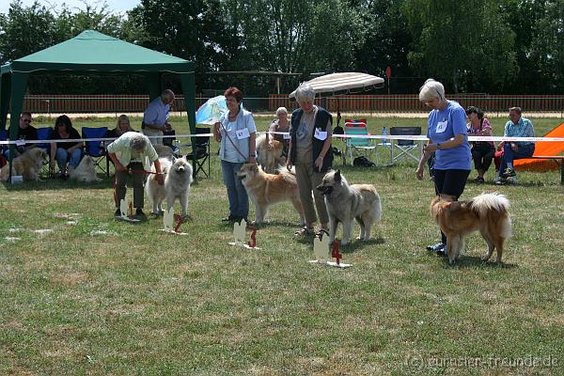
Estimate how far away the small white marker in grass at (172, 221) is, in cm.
773.4
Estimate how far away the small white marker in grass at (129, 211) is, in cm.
871.1
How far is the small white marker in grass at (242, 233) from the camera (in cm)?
693.4
